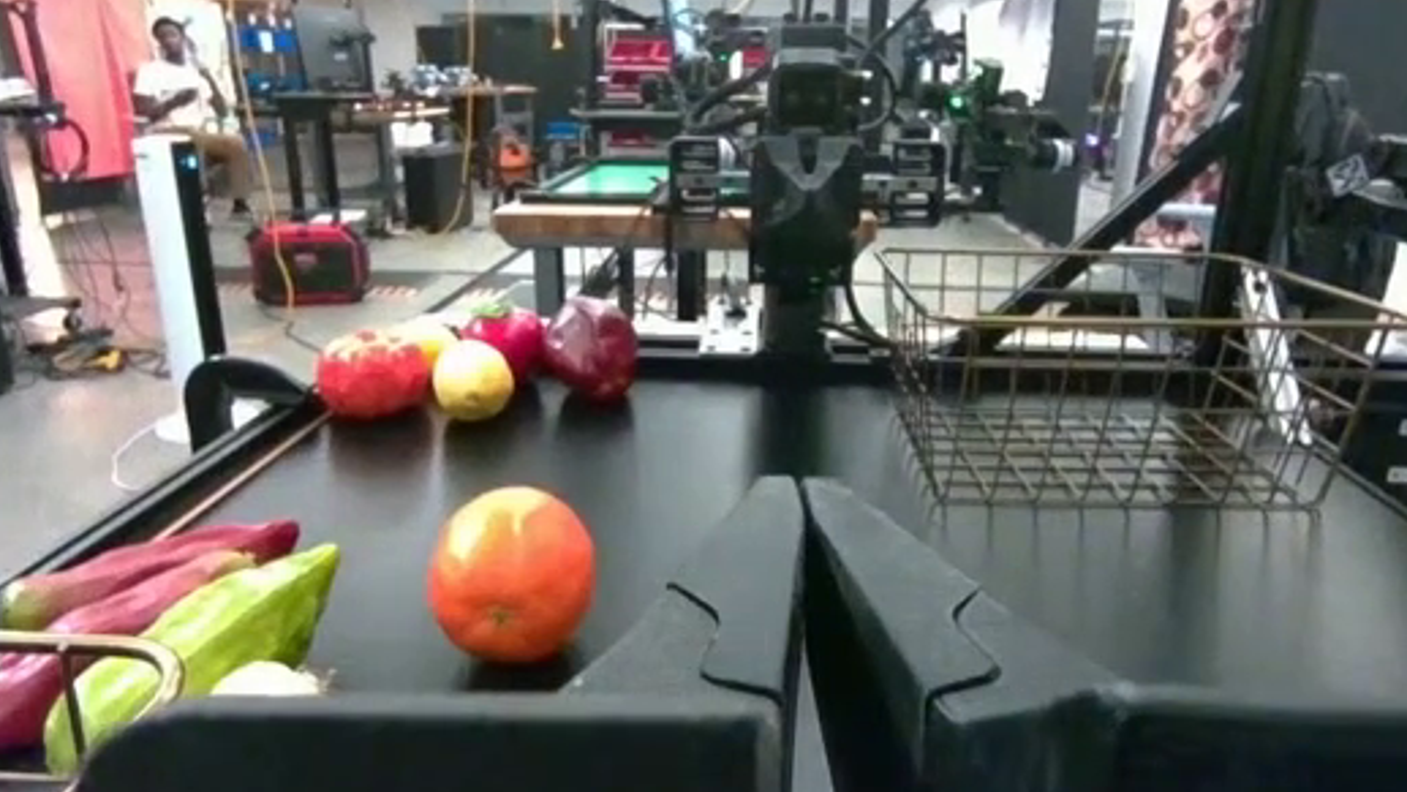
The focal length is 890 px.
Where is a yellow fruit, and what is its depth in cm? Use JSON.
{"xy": [469, 376], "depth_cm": 64.6}
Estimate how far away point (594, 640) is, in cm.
40.4
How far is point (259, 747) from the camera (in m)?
0.04
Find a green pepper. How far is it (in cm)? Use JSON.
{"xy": [240, 621], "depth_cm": 34.2}
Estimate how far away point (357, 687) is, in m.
0.37
